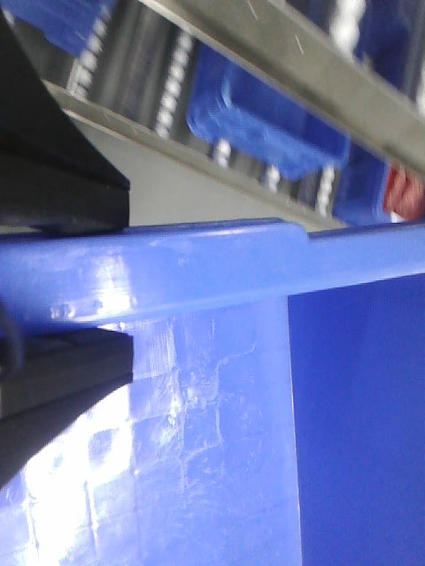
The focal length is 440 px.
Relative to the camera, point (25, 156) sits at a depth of 75 millimeters.
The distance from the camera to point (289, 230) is 112 millimeters.
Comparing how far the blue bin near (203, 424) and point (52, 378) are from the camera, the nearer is point (52, 378).
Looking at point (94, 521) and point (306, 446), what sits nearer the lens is point (94, 521).
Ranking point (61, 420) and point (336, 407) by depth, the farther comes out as point (336, 407).
